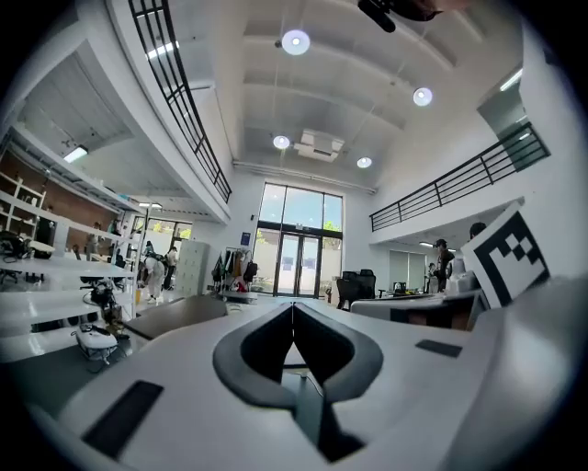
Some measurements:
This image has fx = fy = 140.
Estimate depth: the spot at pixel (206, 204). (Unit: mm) 3061
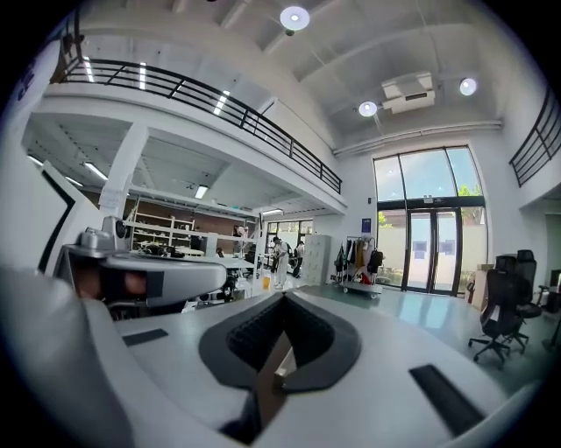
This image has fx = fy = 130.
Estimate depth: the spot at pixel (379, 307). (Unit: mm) 2217
